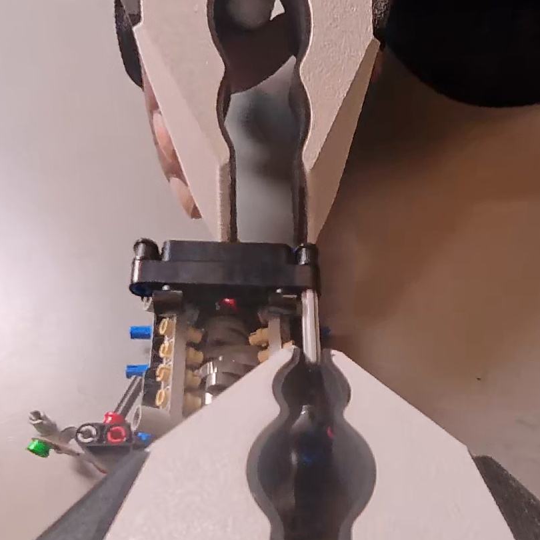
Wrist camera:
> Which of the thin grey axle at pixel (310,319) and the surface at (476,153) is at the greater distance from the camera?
The surface at (476,153)
